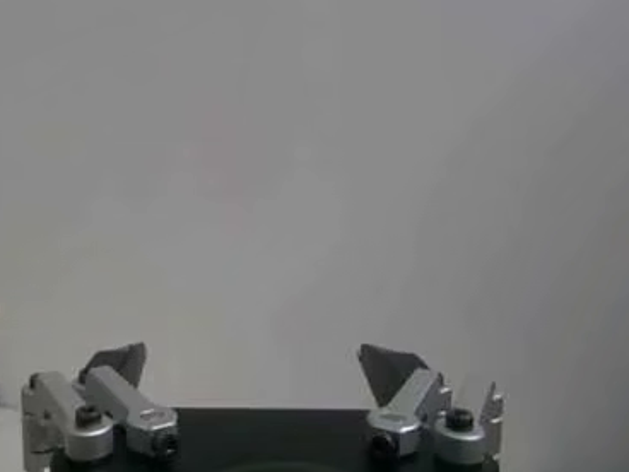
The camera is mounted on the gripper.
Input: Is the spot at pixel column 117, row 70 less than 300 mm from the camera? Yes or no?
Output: No
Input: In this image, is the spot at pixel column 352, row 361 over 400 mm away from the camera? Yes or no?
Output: Yes
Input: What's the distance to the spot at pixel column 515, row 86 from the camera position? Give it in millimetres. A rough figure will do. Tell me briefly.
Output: The depth is 590 mm.
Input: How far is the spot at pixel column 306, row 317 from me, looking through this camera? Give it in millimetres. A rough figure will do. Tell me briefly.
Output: Maybe 615 mm.
